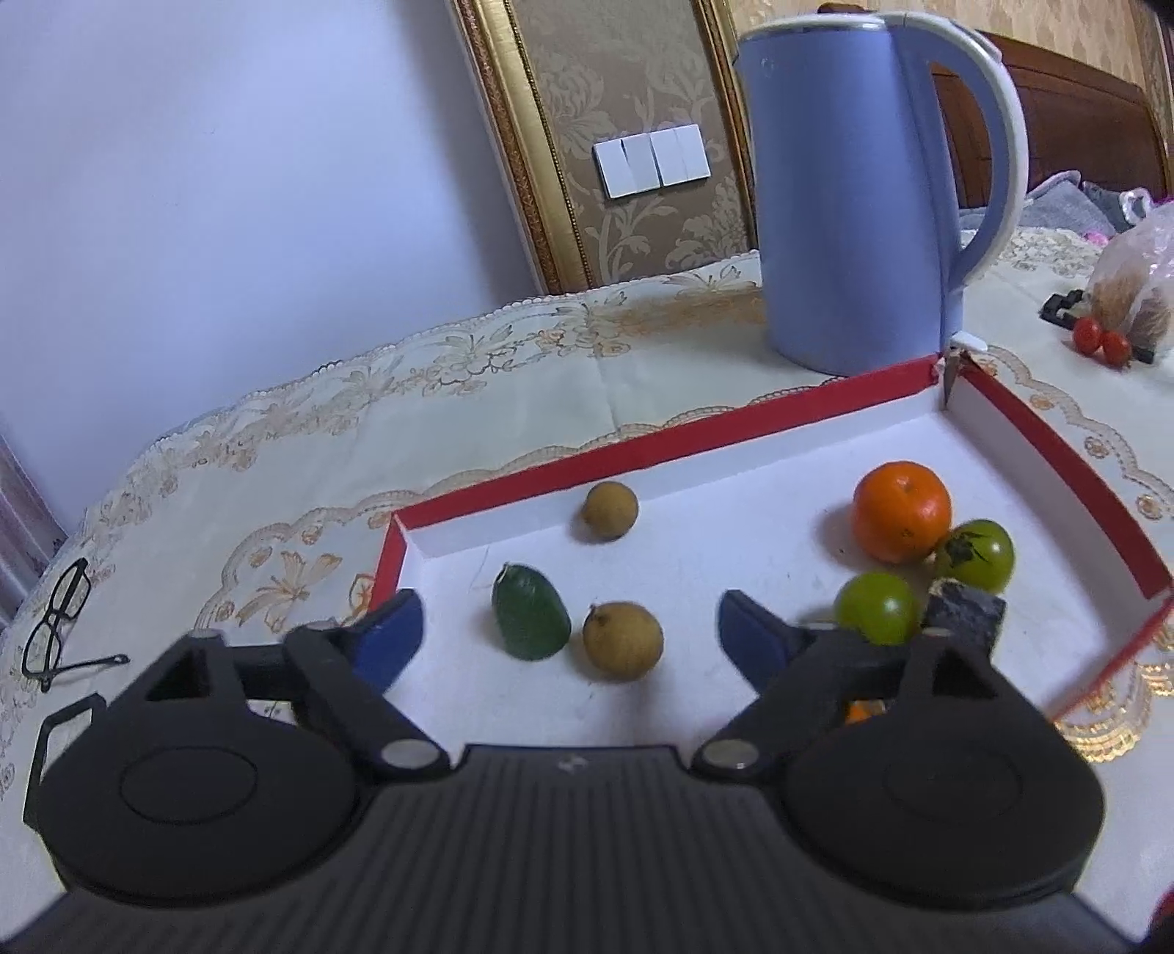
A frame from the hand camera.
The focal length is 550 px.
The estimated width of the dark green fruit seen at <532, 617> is 27 mm.
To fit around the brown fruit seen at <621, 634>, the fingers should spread 29 mm.
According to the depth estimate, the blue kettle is 272 mm from the camera.
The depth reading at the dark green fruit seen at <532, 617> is 205 mm.
